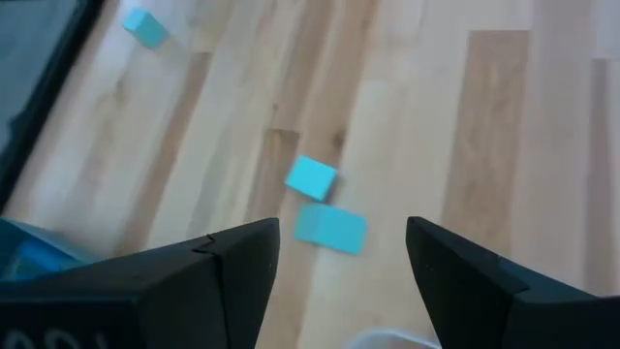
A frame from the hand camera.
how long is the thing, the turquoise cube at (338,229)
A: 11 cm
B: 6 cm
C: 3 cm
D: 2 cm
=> B
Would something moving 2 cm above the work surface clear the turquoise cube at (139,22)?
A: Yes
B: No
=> B
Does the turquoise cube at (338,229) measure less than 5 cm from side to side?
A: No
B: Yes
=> B
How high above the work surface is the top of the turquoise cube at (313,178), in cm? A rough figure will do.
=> 2 cm
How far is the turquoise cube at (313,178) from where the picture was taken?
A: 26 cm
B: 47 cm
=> A
